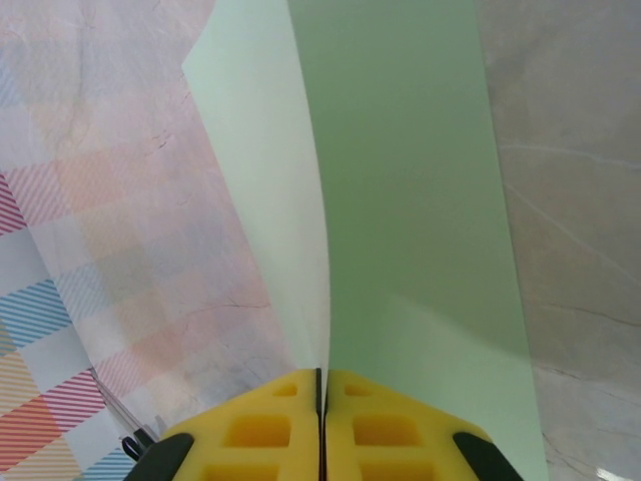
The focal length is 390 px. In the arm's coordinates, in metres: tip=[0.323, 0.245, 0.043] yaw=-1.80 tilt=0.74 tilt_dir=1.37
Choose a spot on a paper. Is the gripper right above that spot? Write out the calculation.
Paper: pixel (428, 316)
Spot straight below the gripper: (398, 323)
Error right in the picture ≈ 0.010 m
Error up in the picture ≈ 0.007 m
Picture right, in the arm's axes = (cos(yaw), sin(yaw)) = (cos(-1.80), sin(-1.80)) = (-0.227, -0.974)
Picture up, in the arm's axes = (-sin(yaw), cos(yaw)) = (0.974, -0.227)
Move = error right × picture right + error up × picture up = 0.010 × (-0.227, -0.974) + 0.007 × (0.974, -0.227) = (0.005, -0.011) m
Target = tip + move = (0.323, 0.245) + (0.005, -0.011) = (0.328, 0.234) m
Distance to move = √(0.005² + (-0.011)²) = 0.012 m
Lined up (within 0.02 m)? 0.012 < 0.02, so yes
